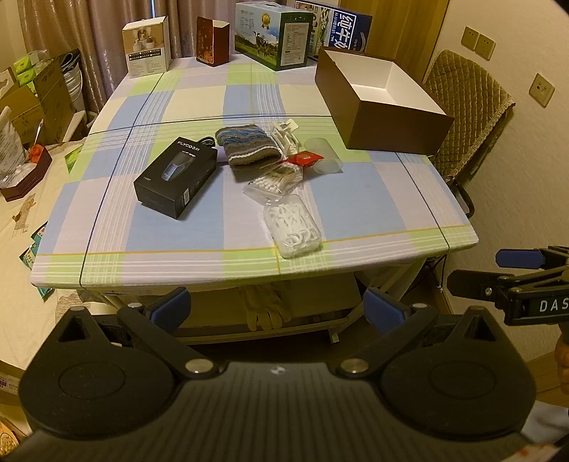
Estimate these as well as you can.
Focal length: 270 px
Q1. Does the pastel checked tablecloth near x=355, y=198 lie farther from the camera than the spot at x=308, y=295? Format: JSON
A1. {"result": false}

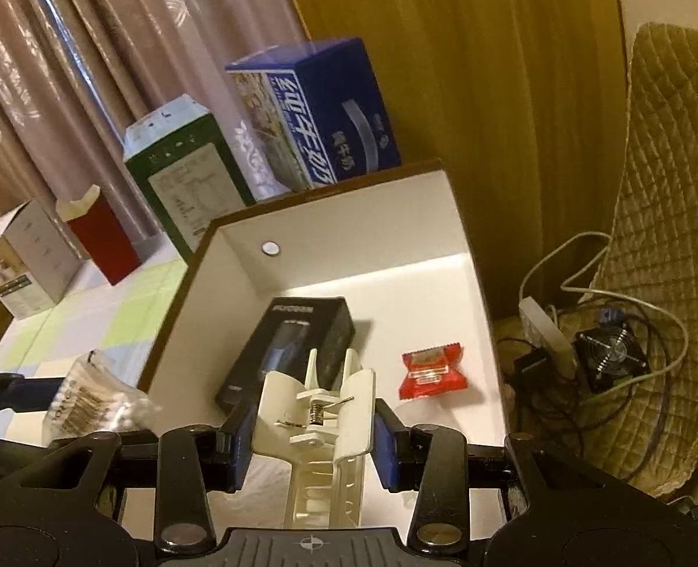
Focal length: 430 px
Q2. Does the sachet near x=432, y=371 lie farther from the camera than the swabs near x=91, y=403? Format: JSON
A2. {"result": true}

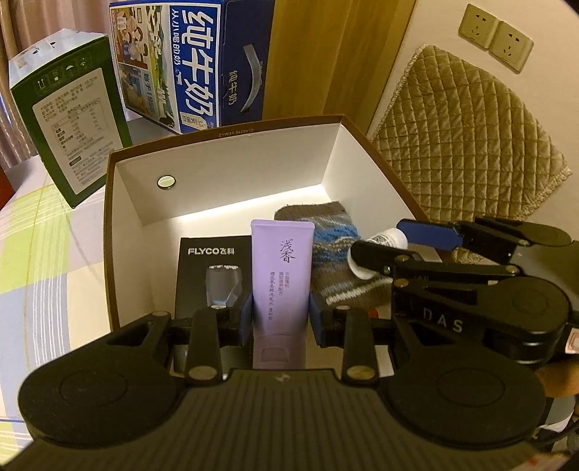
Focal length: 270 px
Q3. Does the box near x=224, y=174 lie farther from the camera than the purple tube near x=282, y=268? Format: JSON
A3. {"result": true}

